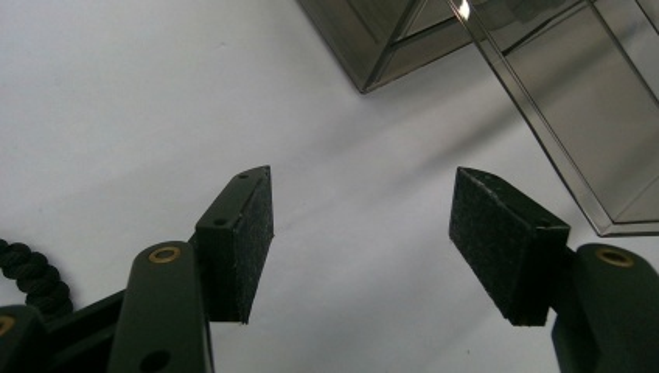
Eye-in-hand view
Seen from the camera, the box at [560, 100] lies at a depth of 100 mm.
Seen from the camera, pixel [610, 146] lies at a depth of 95 mm.
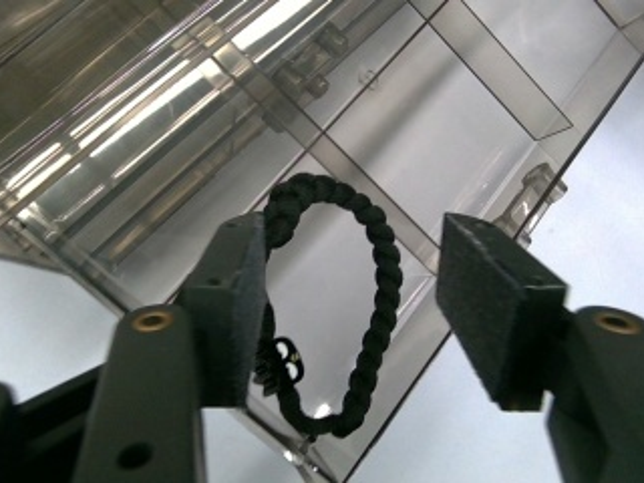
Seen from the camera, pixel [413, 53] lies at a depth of 247 mm.
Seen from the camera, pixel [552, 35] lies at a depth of 276 mm.
